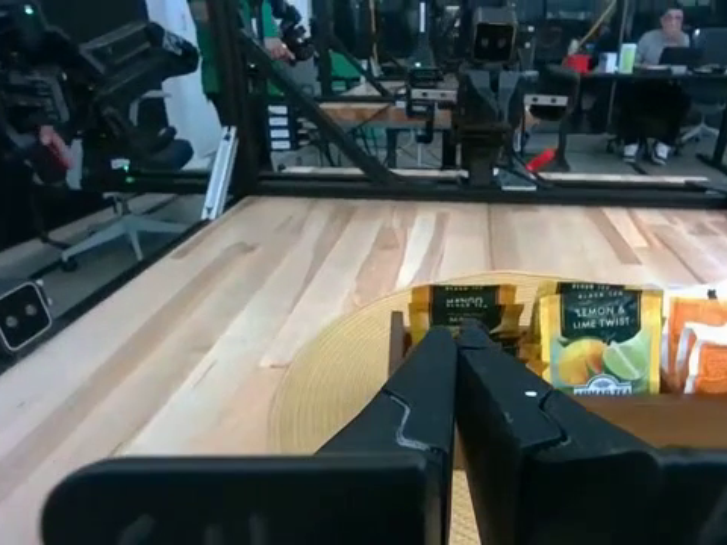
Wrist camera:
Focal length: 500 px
(1) Width across the yellow sachet at 600,327, please.
a: 4.9 in
b: 2.6 in
c: 9.4 in
Solution: b: 2.6 in
(2) What's the camera depth reading for the yellow sachet at 600,327?
a: 5.9 in
b: 18.6 in
c: 3.3 in
d: 10.4 in
Solution: d: 10.4 in
